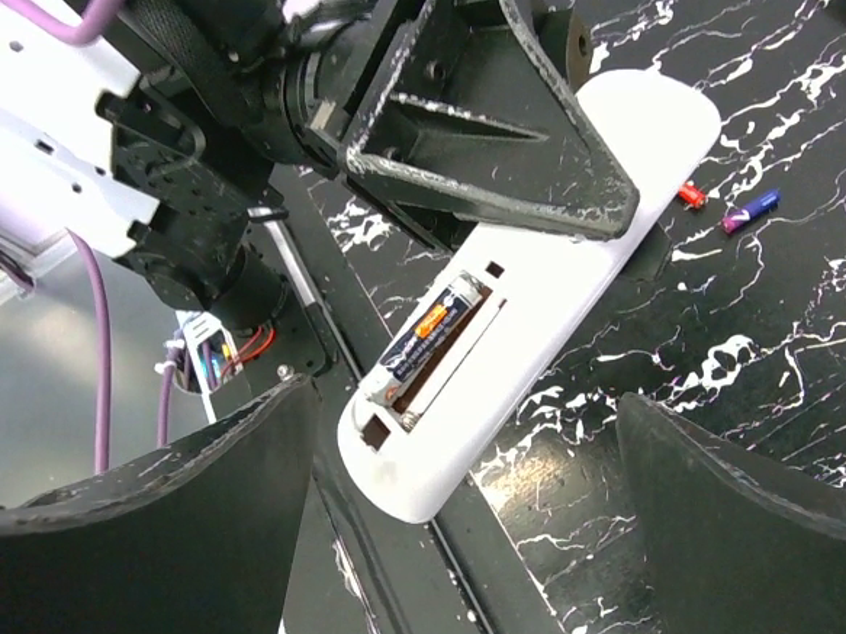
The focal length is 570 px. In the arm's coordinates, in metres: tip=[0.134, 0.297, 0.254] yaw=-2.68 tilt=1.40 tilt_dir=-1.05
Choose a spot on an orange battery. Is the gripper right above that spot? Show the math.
Orange battery: at (431, 322)
Spot straight below the gripper: (464, 411)
Gap right in the image ≈ -0.007 m
Gap up in the image ≈ 0.025 m
Image right, in the arm's axes = (cos(yaw), sin(yaw)) = (cos(-2.68), sin(-2.68)) = (-0.895, -0.445)
Image up, in the arm's axes = (-sin(yaw), cos(yaw)) = (0.445, -0.895)
Move = gap right × image right + gap up × image up = -0.007 × (-0.895, -0.445) + 0.025 × (0.445, -0.895) = (0.017, -0.019) m
Goal = tip + move = (0.134, 0.297) + (0.017, -0.019) = (0.151, 0.278) m
Distance to move = √(0.017² + (-0.019)²) = 0.025 m
Lined up (within 0.02 m)? 0.025 ≥ 0.02, so no
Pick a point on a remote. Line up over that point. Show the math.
Remote: at (566, 286)
Spot straight below the gripper: (464, 411)
Gap right in the image ≈ 0.031 m
Gap up in the image ≈ 0.027 m
Image right, in the arm's axes = (cos(yaw), sin(yaw)) = (cos(-2.68), sin(-2.68)) = (-0.895, -0.445)
Image up, in the arm's axes = (-sin(yaw), cos(yaw)) = (0.445, -0.895)
Move = gap right × image right + gap up × image up = 0.031 × (-0.895, -0.445) + 0.027 × (0.445, -0.895) = (-0.016, -0.038) m
Goal = tip + move = (0.134, 0.297) + (-0.016, -0.038) = (0.118, 0.259) m
Distance to move = √((-0.016)² + (-0.038)²) = 0.041 m
Lined up to begin with (within 0.02 m)? 0.041 ≥ 0.02, so no
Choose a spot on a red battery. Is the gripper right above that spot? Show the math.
Red battery: at (694, 196)
Spot straight below the gripper: (464, 411)
Gap right in the image ≈ 0.103 m
Gap up in the image ≈ 0.240 m
Image right, in the arm's axes = (cos(yaw), sin(yaw)) = (cos(-2.68), sin(-2.68)) = (-0.895, -0.445)
Image up, in the arm's axes = (-sin(yaw), cos(yaw)) = (0.445, -0.895)
Move = gap right × image right + gap up × image up = 0.103 × (-0.895, -0.445) + 0.240 × (0.445, -0.895) = (0.015, -0.261) m
Goal = tip + move = (0.134, 0.297) + (0.015, -0.261) = (0.149, 0.036) m
Distance to move = √(0.015² + (-0.261)²) = 0.261 m
Lined up (within 0.02 m)? 0.261 ≥ 0.02, so no
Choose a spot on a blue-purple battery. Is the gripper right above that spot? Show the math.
Blue-purple battery: at (752, 211)
Spot straight below the gripper: (464, 411)
Gap right in the image ≈ 0.138 m
Gap up in the image ≈ 0.217 m
Image right, in the arm's axes = (cos(yaw), sin(yaw)) = (cos(-2.68), sin(-2.68)) = (-0.895, -0.445)
Image up, in the arm's axes = (-sin(yaw), cos(yaw)) = (0.445, -0.895)
Move = gap right × image right + gap up × image up = 0.138 × (-0.895, -0.445) + 0.217 × (0.445, -0.895) = (-0.027, -0.256) m
Goal = tip + move = (0.134, 0.297) + (-0.027, -0.256) = (0.107, 0.041) m
Distance to move = √((-0.027)² + (-0.256)²) = 0.257 m
Lined up (within 0.02 m)? 0.257 ≥ 0.02, so no
